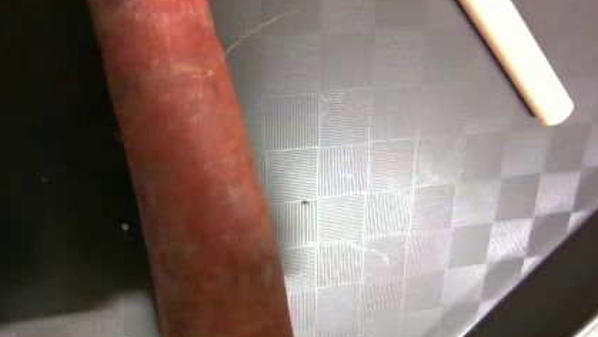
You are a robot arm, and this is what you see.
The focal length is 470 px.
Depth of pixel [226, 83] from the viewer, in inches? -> Around 3.2 inches.
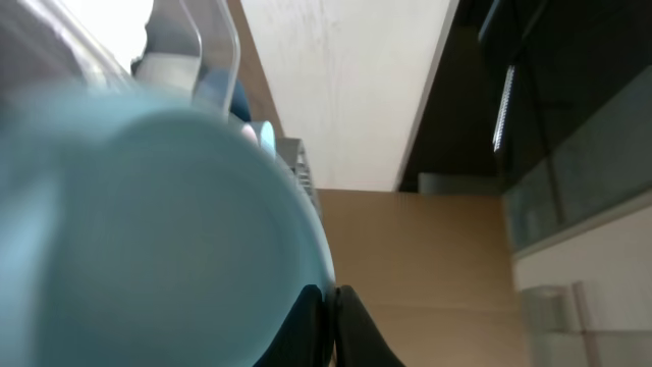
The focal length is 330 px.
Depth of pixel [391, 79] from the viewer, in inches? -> Around 28.0 inches.
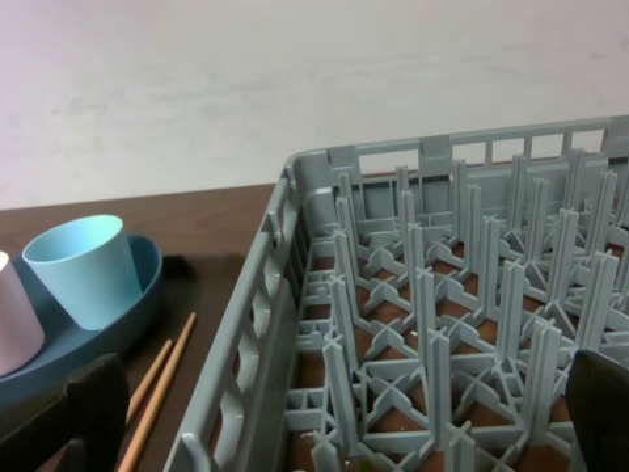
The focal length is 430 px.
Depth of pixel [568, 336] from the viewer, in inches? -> Around 11.6 inches.
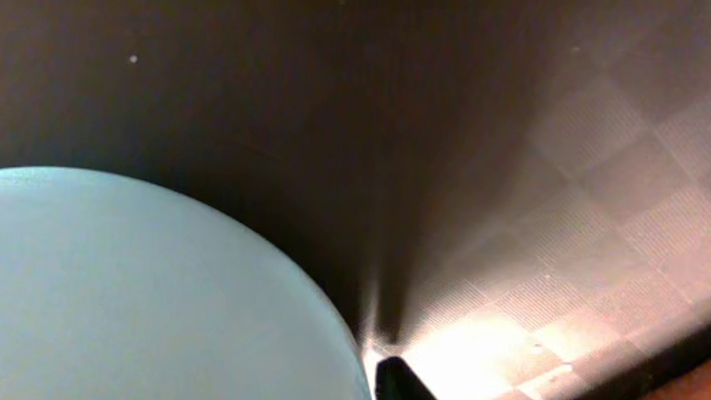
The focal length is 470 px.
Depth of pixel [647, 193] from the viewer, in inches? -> Around 2.9 inches.
